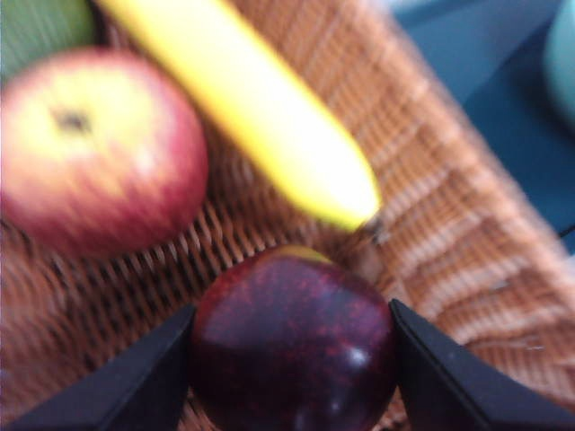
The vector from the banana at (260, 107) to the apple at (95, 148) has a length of 6 centimetres.
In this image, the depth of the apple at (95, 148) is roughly 12 centimetres.
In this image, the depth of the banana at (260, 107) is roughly 16 centimetres.
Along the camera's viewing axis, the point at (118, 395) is 8 centimetres out.
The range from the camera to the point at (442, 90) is 22 centimetres.
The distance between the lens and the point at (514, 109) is 22 centimetres.
